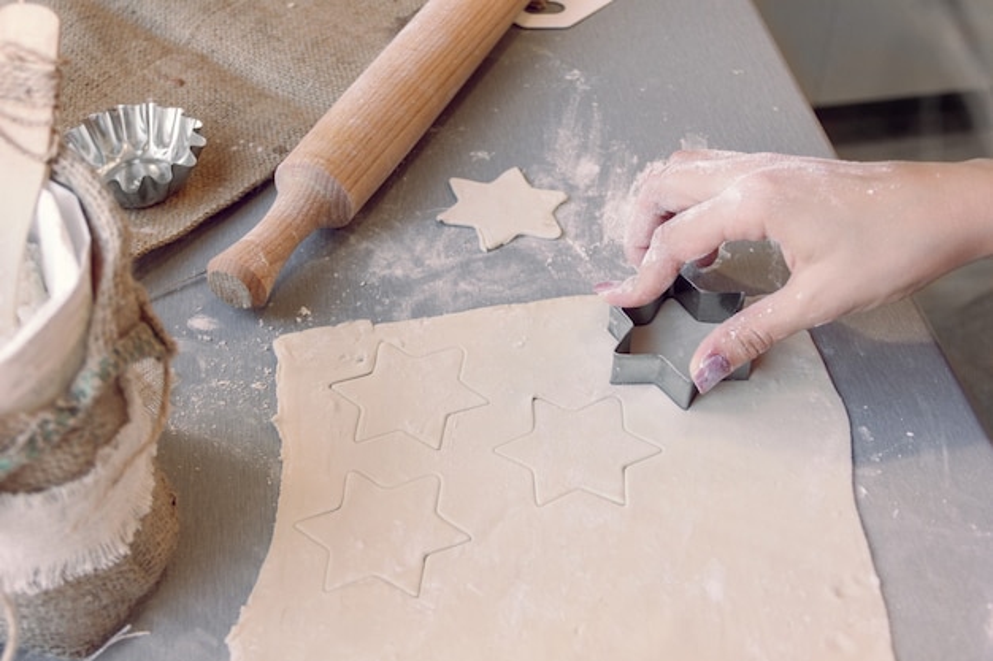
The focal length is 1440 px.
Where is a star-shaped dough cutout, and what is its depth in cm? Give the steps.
Location: (383, 533)
Endpoints: (311, 539), (465, 531)
Size in pixels = √((465 − 311)² + (539 − 531)²) = 154 px
Real size ≈ 6.5 cm
Distance from the camera = focal length × real size ÷ size in pixels = 1440 × 6.5 ÷ 154 = 60.8 cm
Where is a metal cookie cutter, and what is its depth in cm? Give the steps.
Location: (670, 338)
Endpoints: (611, 381), (741, 292)
Size in pixels = √((741 − 611)² + (381 − 292)²) = 158 px
Real size ≈ 7.3 cm
Distance from the camera = focal length × real size ÷ size in pixels = 1440 × 7.3 ÷ 158 = 66.5 cm
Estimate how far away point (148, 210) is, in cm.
72.4
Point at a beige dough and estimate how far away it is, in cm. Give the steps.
Location: (505, 210)
Endpoints: (438, 214), (554, 213)
Size in pixels = √((554 − 438)² + (214 − 213)²) = 116 px
Real size ≈ 5.9 cm
Distance from the camera = focal length × real size ÷ size in pixels = 1440 × 5.9 ÷ 116 = 73.2 cm
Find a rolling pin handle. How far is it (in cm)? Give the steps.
Location: (278, 233)
Endpoints: (221, 298), (329, 176)
Size in pixels = √((329 − 221)² + (298 − 176)²) = 163 px
Real size ≈ 7.7 cm
Distance from the camera = focal length × real size ÷ size in pixels = 1440 × 7.7 ÷ 163 = 68.0 cm
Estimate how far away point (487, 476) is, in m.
0.62
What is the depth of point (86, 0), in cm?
84.1
